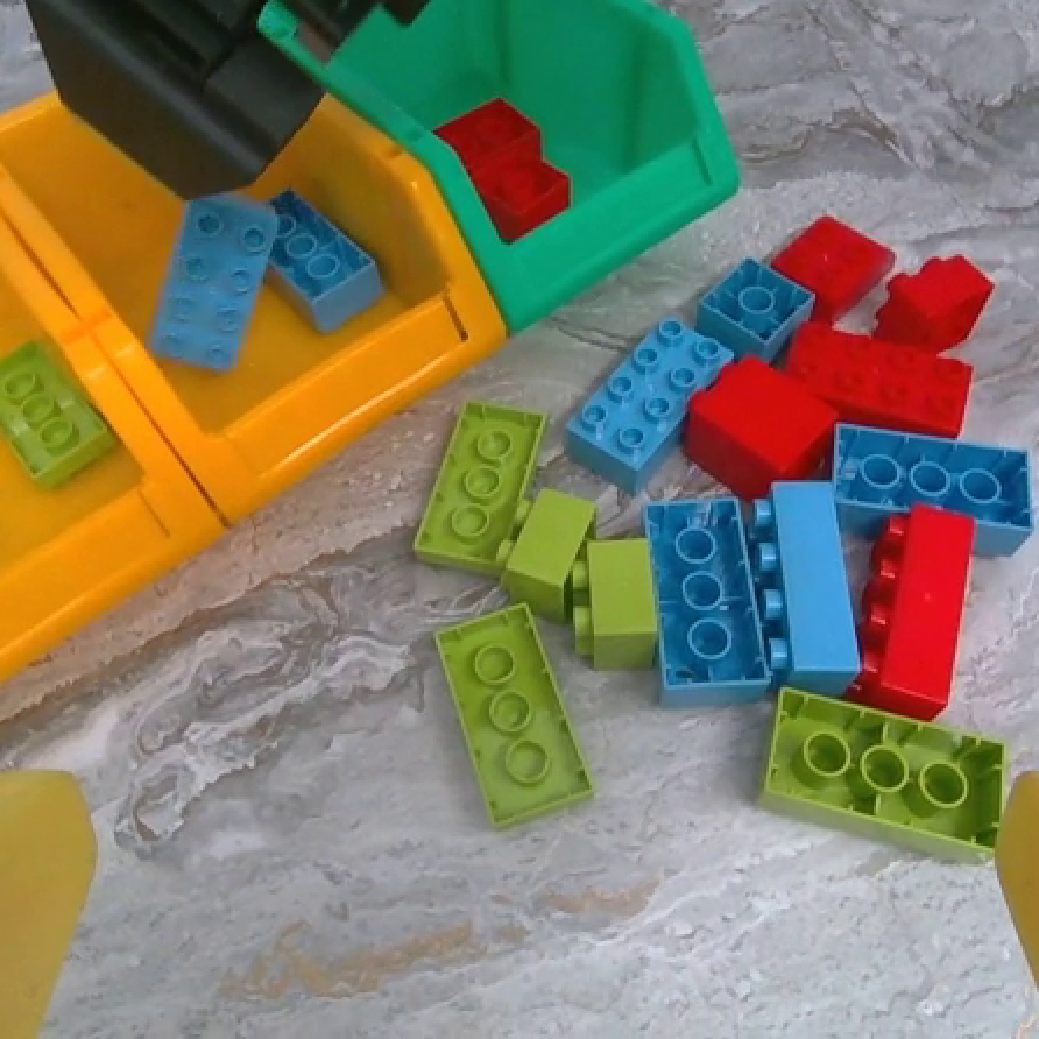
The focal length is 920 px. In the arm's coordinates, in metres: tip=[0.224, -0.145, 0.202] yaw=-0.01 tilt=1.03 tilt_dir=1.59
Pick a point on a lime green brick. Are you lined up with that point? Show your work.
Lime green brick: pixel (613, 574)
Spot straight below the gripper: (587, 983)
Error right in the image ≈ 0.013 m
Error up in the image ≈ 0.108 m
Image right, in the arm's axes = (cos(yaw), sin(yaw)) = (cos(-0.01), sin(-0.01)) = (1.000, -0.010)
Image up, in the arm's axes = (-sin(yaw), cos(yaw)) = (0.010, 1.000)
Move = error right * image right + error up * image up = 0.013 * (1.000, -0.010) + 0.108 * (0.010, 1.000) = (0.014, 0.108) m
Goal = tip + move = (0.224, -0.145) + (0.014, 0.108) = (0.238, -0.037) m
Length of the move = sqrt(0.014^2 + 0.108^2) = 0.109 m
Lined up (within 0.02 m)? 0.109 >= 0.02, so no
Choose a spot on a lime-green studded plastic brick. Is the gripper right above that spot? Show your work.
Lime-green studded plastic brick: pixel (513, 723)
Spot straight below the gripper: (587, 983)
Error right in the image ≈ -0.020 m
Error up in the image ≈ 0.071 m
Image right, in the arm's axes = (cos(yaw), sin(yaw)) = (cos(-0.01), sin(-0.01)) = (1.000, -0.010)
Image up, in the arm's axes = (-sin(yaw), cos(yaw)) = (0.010, 1.000)
Move = error right * image right + error up * image up = -0.020 * (1.000, -0.010) + 0.071 * (0.010, 1.000) = (-0.019, 0.071) m
Goal = tip + move = (0.224, -0.145) + (-0.019, 0.071) = (0.205, -0.074) m
Length of the move = sqrt((-0.019)^2 + 0.071^2) = 0.073 m
Lined up (within 0.02 m)? 0.073 >= 0.02, so no
